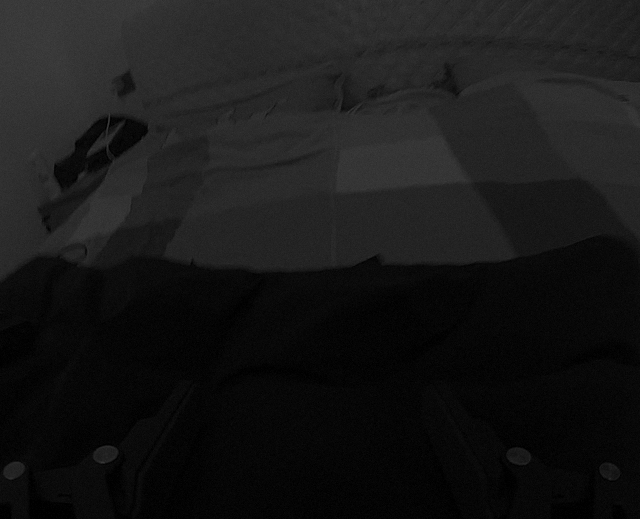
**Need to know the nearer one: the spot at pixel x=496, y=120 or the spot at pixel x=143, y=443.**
The spot at pixel x=143, y=443

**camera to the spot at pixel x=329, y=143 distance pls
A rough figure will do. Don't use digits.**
Six hundred six millimetres

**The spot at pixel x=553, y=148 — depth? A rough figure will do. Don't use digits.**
Four hundred eighteen millimetres

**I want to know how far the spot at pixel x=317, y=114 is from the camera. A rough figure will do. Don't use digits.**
Six hundred thirty millimetres

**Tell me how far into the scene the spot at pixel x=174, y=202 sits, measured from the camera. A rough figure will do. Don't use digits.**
Five hundred ninety-five millimetres

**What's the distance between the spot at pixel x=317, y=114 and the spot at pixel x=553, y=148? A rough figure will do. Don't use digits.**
Four hundred twenty-seven millimetres

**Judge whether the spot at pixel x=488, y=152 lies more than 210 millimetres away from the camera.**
Yes

